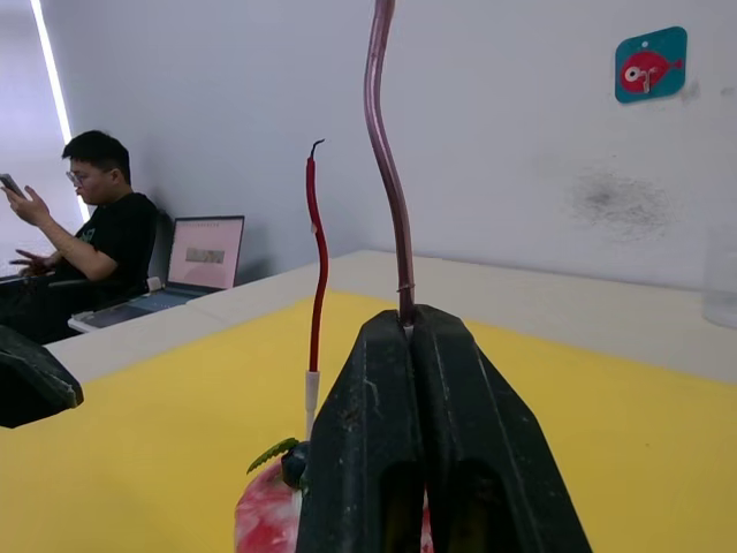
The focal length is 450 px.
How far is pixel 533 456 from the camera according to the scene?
0.06 meters

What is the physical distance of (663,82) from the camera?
58.4cm

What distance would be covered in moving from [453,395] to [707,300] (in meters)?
0.59

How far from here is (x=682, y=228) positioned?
0.61 metres

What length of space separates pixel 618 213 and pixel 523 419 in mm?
702

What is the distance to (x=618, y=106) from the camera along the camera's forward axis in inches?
24.75

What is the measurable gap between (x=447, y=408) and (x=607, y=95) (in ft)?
2.35

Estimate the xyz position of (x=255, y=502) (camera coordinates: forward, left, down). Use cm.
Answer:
(14.7, 3.8, 7.3)

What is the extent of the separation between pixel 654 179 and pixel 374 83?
66.7cm

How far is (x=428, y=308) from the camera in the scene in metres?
0.09

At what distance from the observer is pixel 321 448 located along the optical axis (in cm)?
6.2

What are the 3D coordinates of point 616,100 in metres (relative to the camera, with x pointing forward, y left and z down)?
(0.629, -0.347, -0.254)

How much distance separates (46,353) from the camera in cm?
12.8

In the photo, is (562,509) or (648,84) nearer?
(562,509)

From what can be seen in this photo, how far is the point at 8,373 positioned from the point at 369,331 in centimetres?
10.6

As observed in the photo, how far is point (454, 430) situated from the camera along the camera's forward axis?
6.1 centimetres

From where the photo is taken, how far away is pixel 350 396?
67mm

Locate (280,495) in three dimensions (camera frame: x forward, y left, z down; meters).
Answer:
(0.145, 0.029, 0.070)
